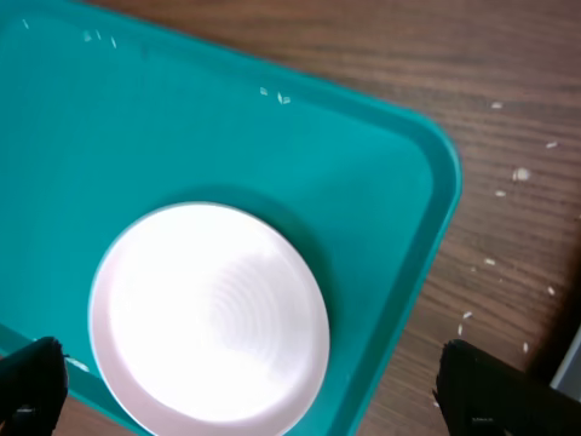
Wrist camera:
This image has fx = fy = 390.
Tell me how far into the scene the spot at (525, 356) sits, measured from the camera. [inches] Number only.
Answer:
11.0
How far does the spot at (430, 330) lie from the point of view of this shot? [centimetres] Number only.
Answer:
28.6
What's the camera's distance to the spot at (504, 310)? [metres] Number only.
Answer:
0.280
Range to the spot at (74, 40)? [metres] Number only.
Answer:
0.314
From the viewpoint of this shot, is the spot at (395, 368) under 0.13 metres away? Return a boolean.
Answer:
false
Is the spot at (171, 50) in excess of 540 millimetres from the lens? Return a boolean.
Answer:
false
